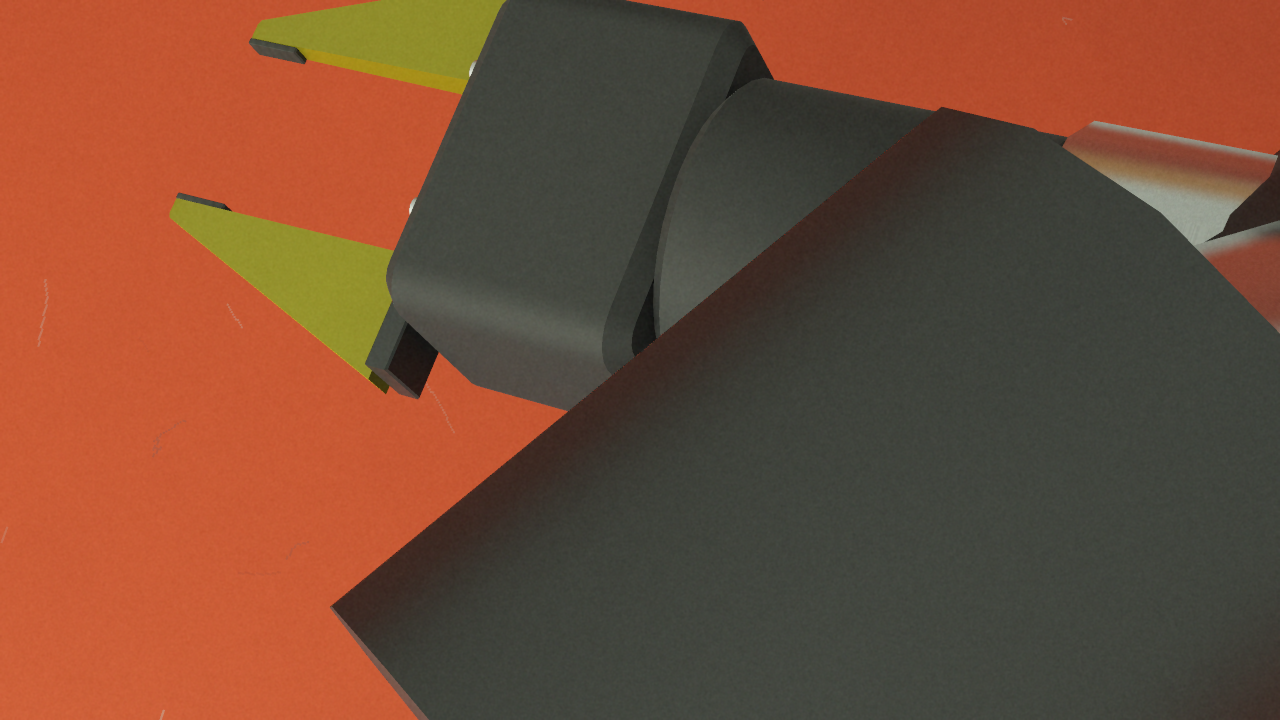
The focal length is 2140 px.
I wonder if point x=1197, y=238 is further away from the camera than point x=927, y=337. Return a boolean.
true
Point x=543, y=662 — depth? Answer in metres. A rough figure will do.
0.26 metres
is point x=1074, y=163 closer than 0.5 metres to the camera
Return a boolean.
true
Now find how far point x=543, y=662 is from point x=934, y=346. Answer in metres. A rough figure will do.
0.06 metres
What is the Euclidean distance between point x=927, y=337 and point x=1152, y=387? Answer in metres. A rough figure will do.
0.03 metres
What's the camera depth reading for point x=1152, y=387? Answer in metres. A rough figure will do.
0.26 metres
